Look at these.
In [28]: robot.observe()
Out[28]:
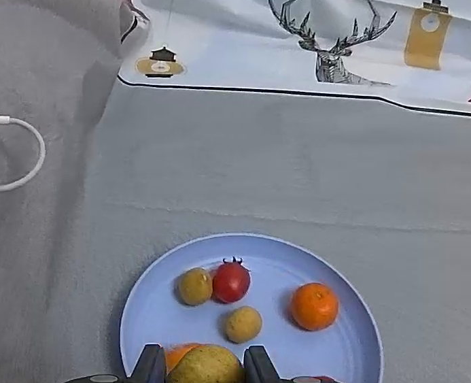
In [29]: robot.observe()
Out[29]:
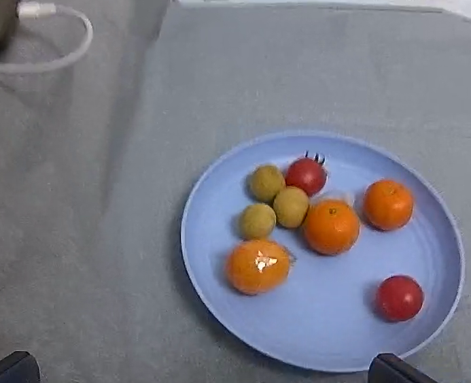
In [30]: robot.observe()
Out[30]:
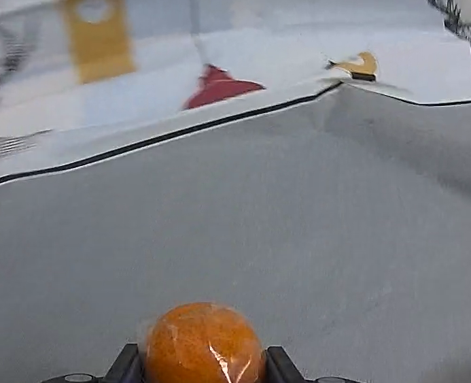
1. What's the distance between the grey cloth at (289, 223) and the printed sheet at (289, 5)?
25.7 cm
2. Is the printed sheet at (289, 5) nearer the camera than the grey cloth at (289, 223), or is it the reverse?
the grey cloth
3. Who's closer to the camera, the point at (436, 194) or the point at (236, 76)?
the point at (436, 194)
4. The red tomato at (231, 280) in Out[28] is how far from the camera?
39.4 cm
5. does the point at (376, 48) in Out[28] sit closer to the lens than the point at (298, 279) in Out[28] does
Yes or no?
no
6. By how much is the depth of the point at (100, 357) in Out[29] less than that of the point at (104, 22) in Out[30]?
20.0 cm
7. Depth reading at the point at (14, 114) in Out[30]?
45.0 cm
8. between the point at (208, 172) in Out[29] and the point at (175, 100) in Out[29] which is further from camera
the point at (175, 100) in Out[29]
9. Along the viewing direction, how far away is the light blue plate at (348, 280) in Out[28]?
41.2 cm
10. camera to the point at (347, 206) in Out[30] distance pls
40.9 cm
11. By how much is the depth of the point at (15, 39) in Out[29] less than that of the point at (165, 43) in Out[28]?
39.8 cm
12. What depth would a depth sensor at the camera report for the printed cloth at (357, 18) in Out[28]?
69.6 cm
